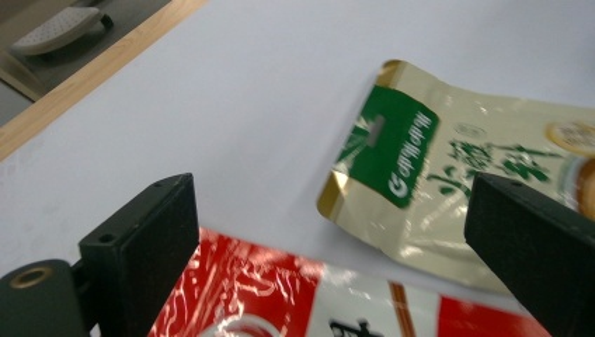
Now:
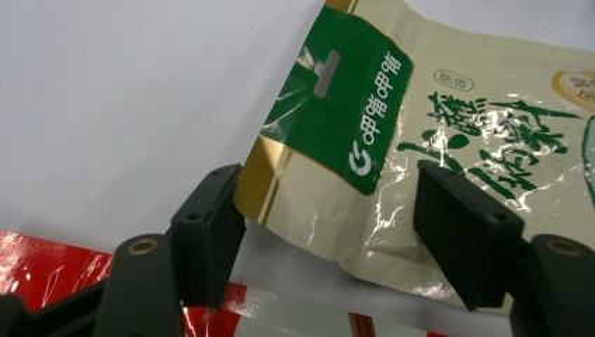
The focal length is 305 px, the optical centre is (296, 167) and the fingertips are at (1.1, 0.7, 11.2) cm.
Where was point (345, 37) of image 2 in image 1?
[388, 105]
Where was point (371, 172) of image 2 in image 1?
[406, 194]
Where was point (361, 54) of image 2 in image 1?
[400, 115]
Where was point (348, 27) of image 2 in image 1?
[390, 98]
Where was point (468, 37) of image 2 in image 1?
[483, 98]
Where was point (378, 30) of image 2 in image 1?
[412, 98]
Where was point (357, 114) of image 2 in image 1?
[396, 156]
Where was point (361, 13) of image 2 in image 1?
[400, 87]
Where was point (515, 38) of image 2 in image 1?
[521, 97]
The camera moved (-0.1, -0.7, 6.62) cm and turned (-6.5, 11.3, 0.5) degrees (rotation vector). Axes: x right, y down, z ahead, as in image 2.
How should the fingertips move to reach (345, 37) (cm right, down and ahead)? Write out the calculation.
Same point in image 1: (388, 105)
Lens distortion: small
Corrected for the turn = (388, 105) rotated by (6.5, -11.3, -0.5) degrees = (326, 71)
Shift in y = 71 - 37 = 34 px
Pixels from centre = 71 - 167 = -96 px
Depth = (focal length · move down - pixels from centre · move ahead) / shift = (305 · (-0.7) - (-96) · 6.62) / 34 = (-213.5 - (-635.52)) / 34 = 422.02 / 34 = 12.4 cm
Right of the camera = (x - centre x) · depth / focal length = (345 - 296) · 12.4 / 305 = 2.0 cm
Down from the camera = (y - centre y) · depth / focal length = (37 - 167) · 12.4 / 305 = -5.3 cm
Offset = (right, down, depth) - fingertips = (2.0, -5.3, 12.4) - (1.1, 0.7, 11.2) = (0.9, -6.0, 1.2) cm
Is that point where the fingertips would close? no
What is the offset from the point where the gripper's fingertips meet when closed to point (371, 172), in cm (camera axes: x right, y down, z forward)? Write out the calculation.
Same point in image 1: (406, 194)
Lens distortion: small
Corrected for the turn = (406, 194) rotated by (6.5, -11.3, -0.5) degrees = (342, 158)
Shift in x = 342 - 371 = -29 px
Pixels from centre = 342 - 296 = 46 px
Depth = (focal length · move right - pixels from centre · move ahead) / shift = (305 · (-0.1) - 46 · 6.62) / (-29) = (-30.5 - 304.52) / (-29) = -335.02 / (-29) = 11.6 cm
Right of the camera = (x - centre x) · depth / focal length = (371 - 296) · 11.6 / 305 = 2.9 cm
Down from the camera = (y - centre y) · depth / focal length = (172 - 167) · 11.6 / 305 = 0.2 cm
Offset = (right, down, depth) - fingertips = (2.9, 0.2, 11.6) - (1.1, 0.7, 11.2) = (1.8, -0.5, 0.4) cm
Is that point where the fingertips would close? maybe
